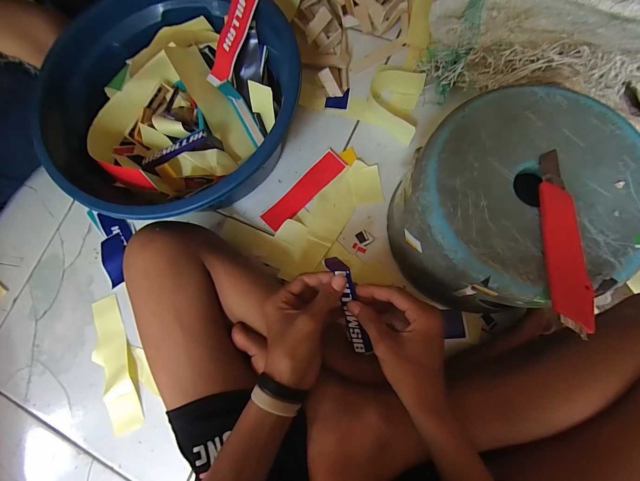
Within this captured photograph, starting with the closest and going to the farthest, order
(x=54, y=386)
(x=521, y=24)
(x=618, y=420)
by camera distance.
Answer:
(x=618, y=420), (x=521, y=24), (x=54, y=386)

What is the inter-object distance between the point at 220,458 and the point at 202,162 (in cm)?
35.6

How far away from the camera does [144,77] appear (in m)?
0.477

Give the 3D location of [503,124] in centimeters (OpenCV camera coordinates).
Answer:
(19.2, -12.1, 32.5)

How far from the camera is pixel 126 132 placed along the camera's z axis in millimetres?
488

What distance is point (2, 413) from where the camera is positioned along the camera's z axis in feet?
1.563

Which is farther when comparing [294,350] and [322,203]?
[322,203]

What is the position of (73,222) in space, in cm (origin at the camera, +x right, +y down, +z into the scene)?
(-41.4, -3.0, 52.3)

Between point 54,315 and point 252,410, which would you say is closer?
point 252,410

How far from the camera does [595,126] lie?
312mm

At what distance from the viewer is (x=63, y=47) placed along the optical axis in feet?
1.432

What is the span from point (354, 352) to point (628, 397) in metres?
0.269

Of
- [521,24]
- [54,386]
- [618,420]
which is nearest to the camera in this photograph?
[618,420]

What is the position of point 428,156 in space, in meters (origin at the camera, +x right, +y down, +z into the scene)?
(0.112, -0.086, 0.321)

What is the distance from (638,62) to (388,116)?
300 millimetres

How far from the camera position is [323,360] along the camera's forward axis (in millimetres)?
368

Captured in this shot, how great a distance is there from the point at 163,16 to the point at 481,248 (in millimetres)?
558

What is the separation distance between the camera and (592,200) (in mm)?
299

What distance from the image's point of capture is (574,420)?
1.006ft

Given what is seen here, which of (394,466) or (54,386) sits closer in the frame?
(394,466)

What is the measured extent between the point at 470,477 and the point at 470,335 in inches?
7.42

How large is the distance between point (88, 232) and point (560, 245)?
65.2 cm

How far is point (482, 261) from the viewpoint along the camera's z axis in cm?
29.4
